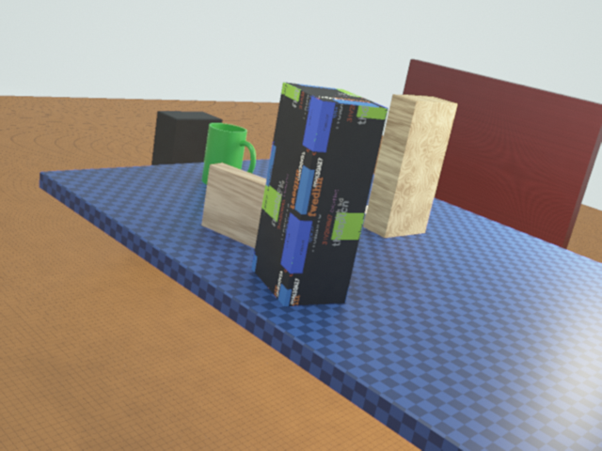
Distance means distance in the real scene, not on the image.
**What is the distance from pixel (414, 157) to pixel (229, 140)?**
0.331 m

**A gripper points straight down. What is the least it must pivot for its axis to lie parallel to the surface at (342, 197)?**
0°

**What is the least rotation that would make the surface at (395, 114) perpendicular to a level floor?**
0°

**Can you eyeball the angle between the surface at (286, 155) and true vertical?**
0°

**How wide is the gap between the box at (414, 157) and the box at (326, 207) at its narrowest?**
0.228 m

